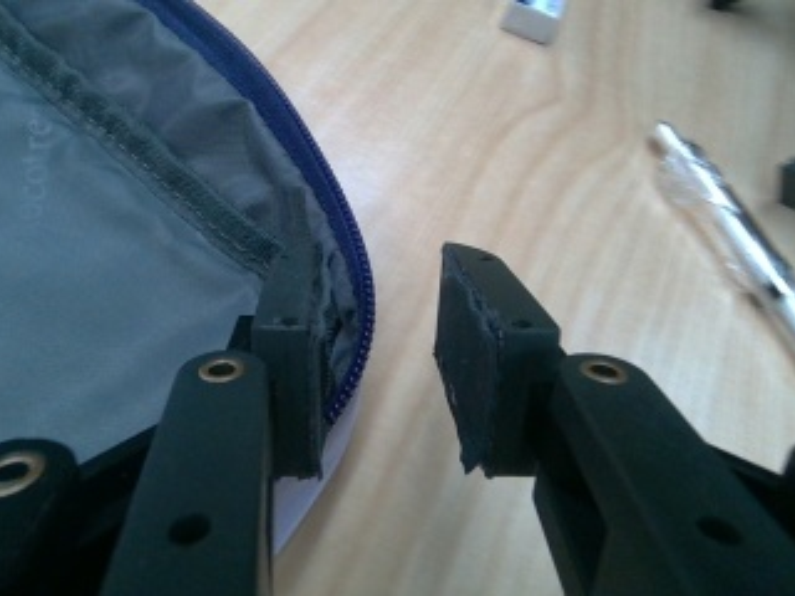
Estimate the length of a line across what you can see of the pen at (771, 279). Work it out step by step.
Actual size: about 1.2 cm
Edges: (754, 293), (789, 266)
Size in the image = sqrt((789 - 754)^2 + (293 - 266)^2) = 44 px
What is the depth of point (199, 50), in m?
0.14
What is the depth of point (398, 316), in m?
0.14
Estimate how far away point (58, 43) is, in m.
0.15
